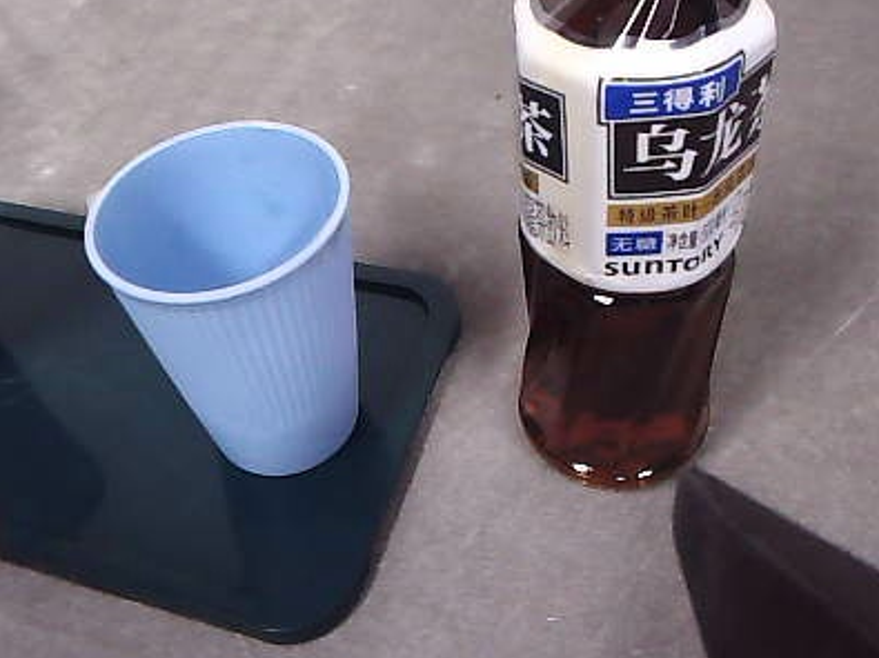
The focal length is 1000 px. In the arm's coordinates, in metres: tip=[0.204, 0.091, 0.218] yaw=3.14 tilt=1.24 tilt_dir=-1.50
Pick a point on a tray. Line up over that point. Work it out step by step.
Tray: at (50, 470)
Going straight down, the gripper lands: below the picture
Gap right in the picture: about -0.145 m
Gap up in the picture: about 0.161 m
Picture right, in the arm's axes = (cos(yaw), sin(yaw)) = (cos(3.14), sin(3.14)) = (-1.000, 0.002)
Picture up, in the arm's axes = (-sin(yaw), cos(yaw)) = (-0.002, -1.000)
Move = gap right * picture right + gap up * picture up = -0.145 * (-1.000, 0.002) + 0.161 * (-0.002, -1.000) = (0.145, -0.161) m
New position = tip + move = (0.204, 0.091) + (0.145, -0.161) = (0.349, -0.070) m
Distance to move = sqrt(0.145^2 + (-0.161)^2) = 0.217 m
Lined up before moving (within 0.02 m)? 0.217 >= 0.02, so no
